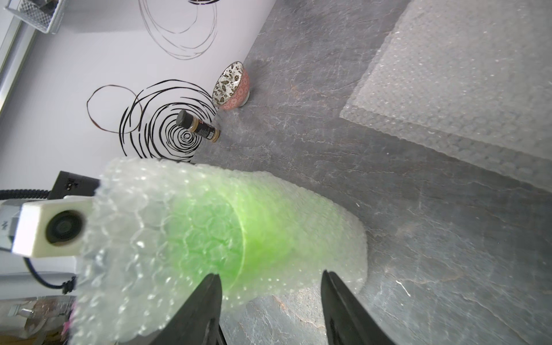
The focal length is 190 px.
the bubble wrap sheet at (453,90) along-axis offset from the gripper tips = 170 mm
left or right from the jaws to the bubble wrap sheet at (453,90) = Right
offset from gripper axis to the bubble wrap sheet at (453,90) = Right: 202 mm, up: 68 mm
